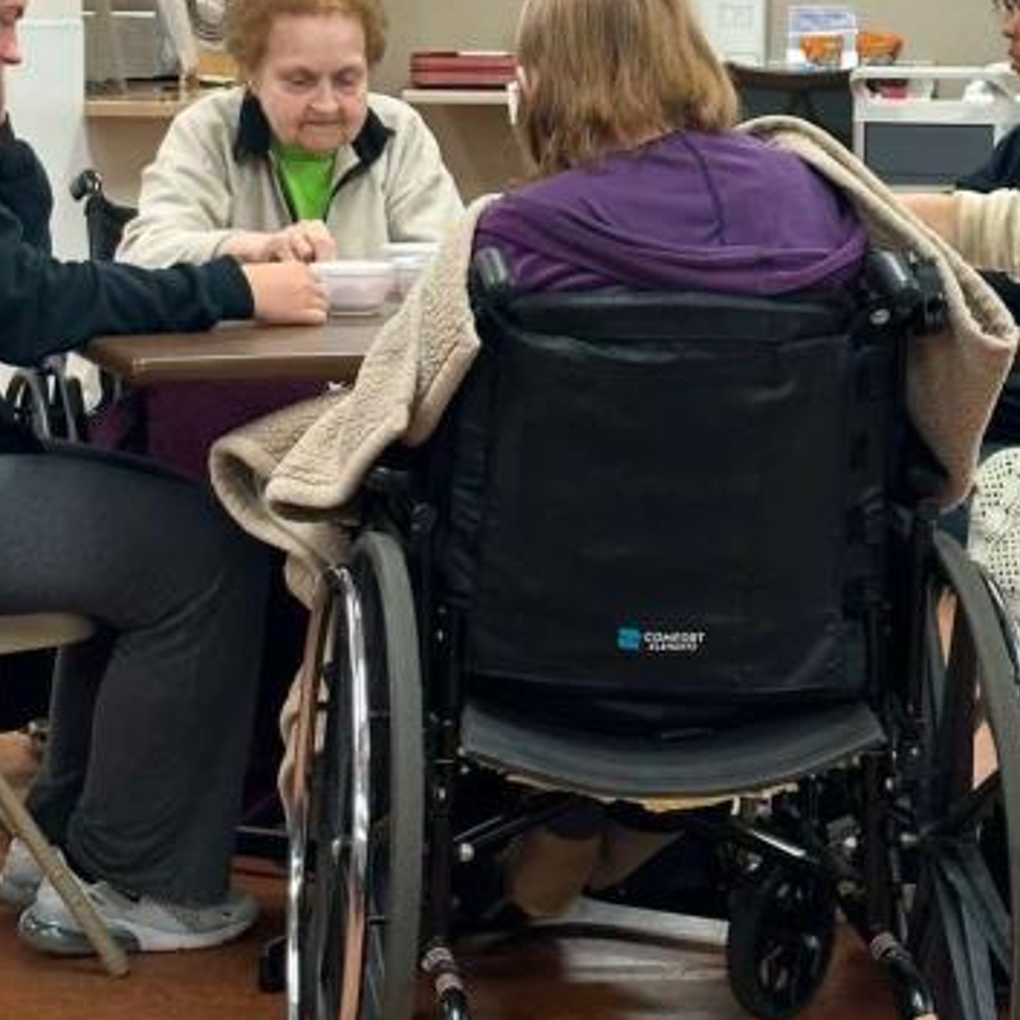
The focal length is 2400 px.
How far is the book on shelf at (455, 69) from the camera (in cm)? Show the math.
Edge pixels: (408, 69), (515, 69)
Physical size ≈ 30.4 cm
Apparent size = 515 - 408 = 107 px
Distance from the camera = focal length × physical size / apparent size = 2400 × 30.4 / 107 = 681.9 cm
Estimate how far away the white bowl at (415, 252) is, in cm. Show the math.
Edge pixels: (383, 251), (438, 251)
Physical size ≈ 6.8 cm
Apparent size = 438 - 383 = 55 px
Distance from the camera = focal length × physical size / apparent size = 2400 × 6.8 / 55 = 296.7 cm
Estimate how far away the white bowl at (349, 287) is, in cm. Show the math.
Edge pixels: (315, 277), (395, 277)
Physical size ≈ 8.9 cm
Apparent size = 395 - 315 = 80 px
Distance from the camera = focal length × physical size / apparent size = 2400 × 8.9 / 80 = 267.0 cm
